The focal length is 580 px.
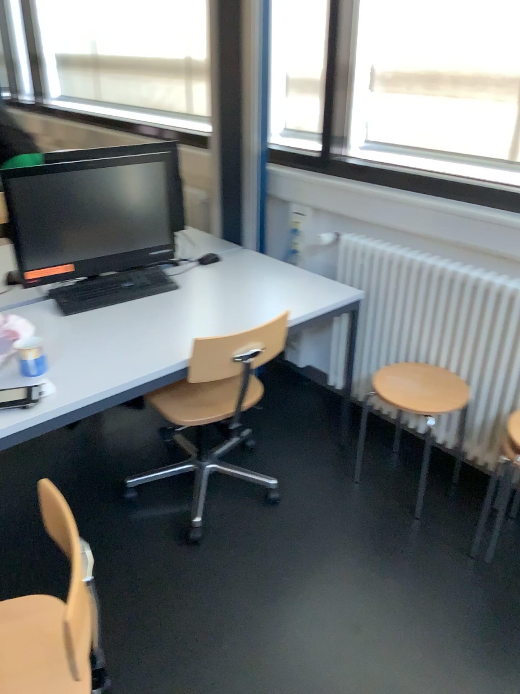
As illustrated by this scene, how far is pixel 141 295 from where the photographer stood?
2.13 metres

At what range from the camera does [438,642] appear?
5.53 ft

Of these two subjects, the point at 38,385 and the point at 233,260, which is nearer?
the point at 38,385

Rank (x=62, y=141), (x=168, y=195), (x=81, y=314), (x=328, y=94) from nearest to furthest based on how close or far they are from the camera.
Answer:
(x=81, y=314) < (x=168, y=195) < (x=328, y=94) < (x=62, y=141)

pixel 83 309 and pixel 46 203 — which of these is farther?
pixel 83 309

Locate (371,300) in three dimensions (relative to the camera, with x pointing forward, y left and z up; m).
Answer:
(2.43, -0.47, 0.16)

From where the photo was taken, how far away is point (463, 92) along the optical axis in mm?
2195

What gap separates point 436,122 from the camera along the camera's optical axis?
7.62 ft

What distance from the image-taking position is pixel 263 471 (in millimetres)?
2350

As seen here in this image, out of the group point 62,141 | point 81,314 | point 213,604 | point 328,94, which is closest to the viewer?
point 213,604

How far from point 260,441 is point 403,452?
0.62 m

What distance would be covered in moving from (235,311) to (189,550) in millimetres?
840

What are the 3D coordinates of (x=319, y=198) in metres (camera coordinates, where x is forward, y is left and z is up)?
(2.55, -0.27, 0.63)

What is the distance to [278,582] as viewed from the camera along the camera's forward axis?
1871 millimetres

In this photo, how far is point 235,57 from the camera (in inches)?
92.2

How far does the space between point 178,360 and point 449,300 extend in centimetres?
106

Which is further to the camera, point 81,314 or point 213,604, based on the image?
point 81,314

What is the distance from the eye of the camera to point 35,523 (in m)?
2.10

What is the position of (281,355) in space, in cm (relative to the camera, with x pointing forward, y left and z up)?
(311, -12, -8)

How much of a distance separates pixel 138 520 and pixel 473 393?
1339mm

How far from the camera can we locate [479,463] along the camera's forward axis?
215cm

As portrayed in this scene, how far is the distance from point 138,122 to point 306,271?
185cm

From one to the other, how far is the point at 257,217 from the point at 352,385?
91 cm
